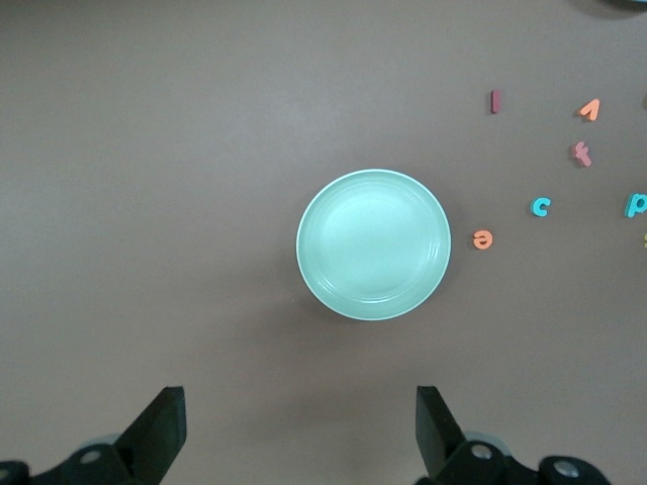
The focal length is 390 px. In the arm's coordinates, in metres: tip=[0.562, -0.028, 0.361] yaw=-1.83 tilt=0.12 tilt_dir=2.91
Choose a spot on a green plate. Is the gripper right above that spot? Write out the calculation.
Green plate: at (374, 245)
Where the gripper would land: (317, 238)
Error right in the image ≈ 0.075 m
Error up in the image ≈ -0.012 m
Image right, in the arm's axes = (cos(yaw), sin(yaw)) = (cos(-1.83), sin(-1.83)) = (-0.256, -0.967)
Image up, in the arm's axes = (-sin(yaw), cos(yaw)) = (0.967, -0.256)
Move = error right · image right + error up · image up = 0.075 · (-0.256, -0.967) + (-0.012) · (0.967, -0.256) = (-0.031, -0.069) m
Goal = tip + move = (0.562, -0.028) + (-0.031, -0.069) = (0.531, -0.097) m
Length of the move = √((-0.031)² + (-0.069)²) = 0.076 m
Lined up (within 0.02 m)? 0.076 ≥ 0.02, so no
